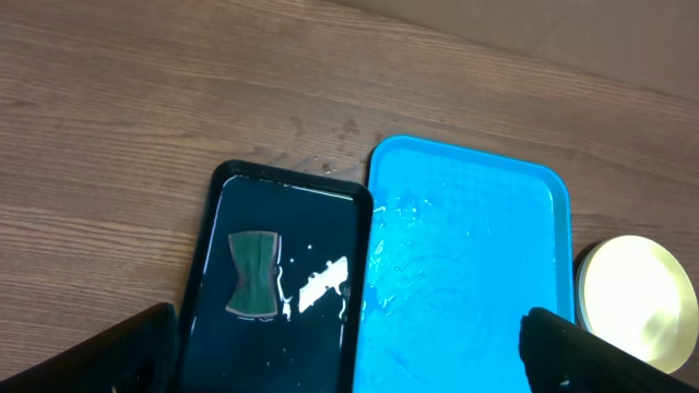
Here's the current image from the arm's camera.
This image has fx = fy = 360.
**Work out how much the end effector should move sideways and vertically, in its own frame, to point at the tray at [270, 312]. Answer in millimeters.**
90 mm left, 218 mm down

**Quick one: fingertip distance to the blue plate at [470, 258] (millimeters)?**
412 mm

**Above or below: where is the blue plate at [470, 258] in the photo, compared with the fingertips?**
above

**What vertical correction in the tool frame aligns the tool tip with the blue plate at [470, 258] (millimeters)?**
208 mm down

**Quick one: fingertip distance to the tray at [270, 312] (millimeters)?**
327 mm

